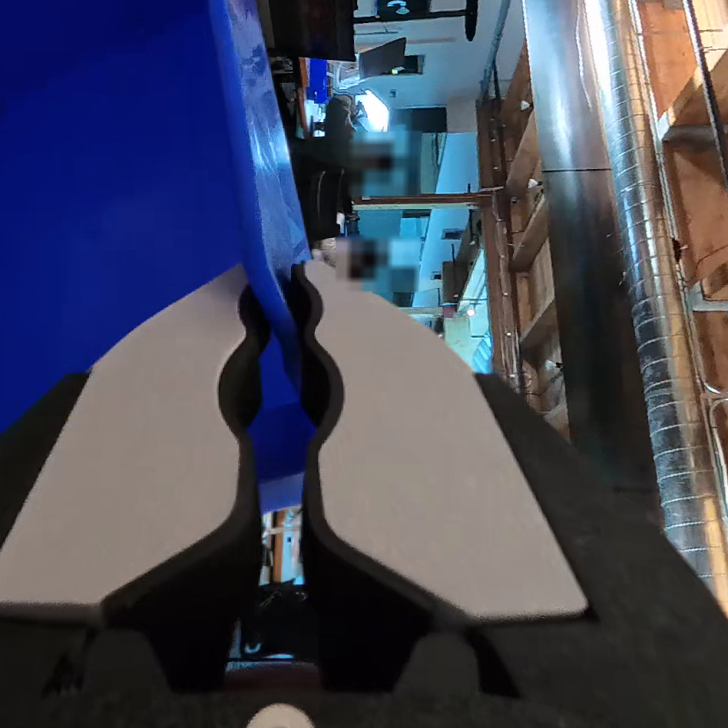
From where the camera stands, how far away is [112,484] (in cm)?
7.4

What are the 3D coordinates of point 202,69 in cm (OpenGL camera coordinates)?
(-8.1, 14.6, -28.6)

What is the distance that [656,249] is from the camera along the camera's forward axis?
379.0 cm

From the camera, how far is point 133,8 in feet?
0.976

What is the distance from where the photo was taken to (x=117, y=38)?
1.007 feet

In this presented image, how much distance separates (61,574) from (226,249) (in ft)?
0.601

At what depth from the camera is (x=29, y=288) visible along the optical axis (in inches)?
9.80

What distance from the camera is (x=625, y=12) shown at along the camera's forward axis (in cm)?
430.2

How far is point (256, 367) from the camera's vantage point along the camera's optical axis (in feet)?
0.345

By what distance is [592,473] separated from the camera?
84mm

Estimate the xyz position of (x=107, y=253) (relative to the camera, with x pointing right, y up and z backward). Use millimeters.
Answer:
(-110, 48, -247)

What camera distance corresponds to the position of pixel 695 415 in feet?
11.488

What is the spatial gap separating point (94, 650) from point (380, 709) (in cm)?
2.7

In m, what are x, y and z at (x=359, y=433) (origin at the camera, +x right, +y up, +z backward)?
(-0.001, -0.009, -0.086)

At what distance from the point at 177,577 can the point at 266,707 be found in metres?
0.018
